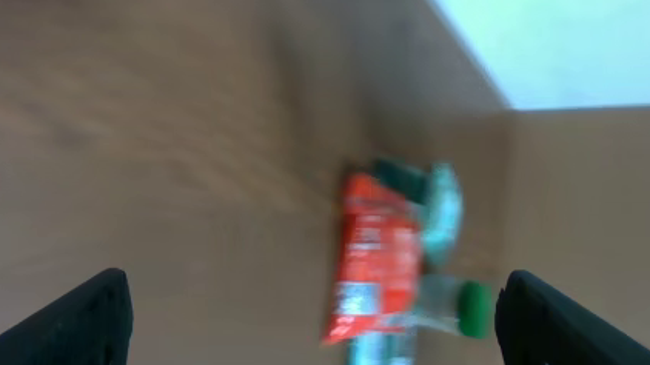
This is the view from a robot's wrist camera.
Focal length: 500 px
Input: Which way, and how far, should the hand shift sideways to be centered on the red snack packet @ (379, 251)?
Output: 2.7 inches right.
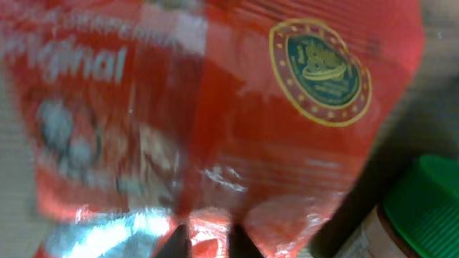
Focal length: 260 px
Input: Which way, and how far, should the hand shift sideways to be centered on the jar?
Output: 2.7 inches right.
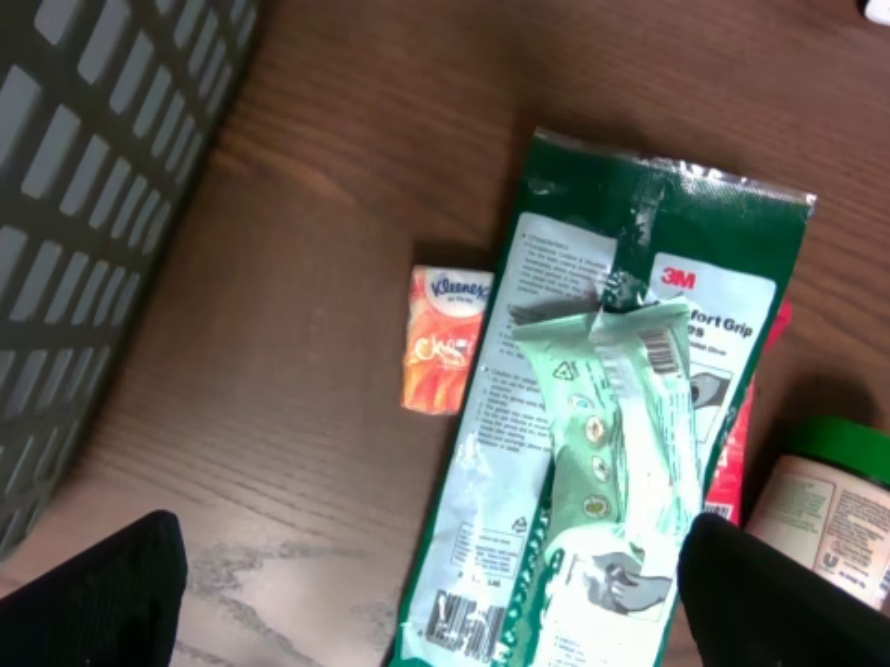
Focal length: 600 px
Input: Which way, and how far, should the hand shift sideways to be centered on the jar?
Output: 8.2 inches right.
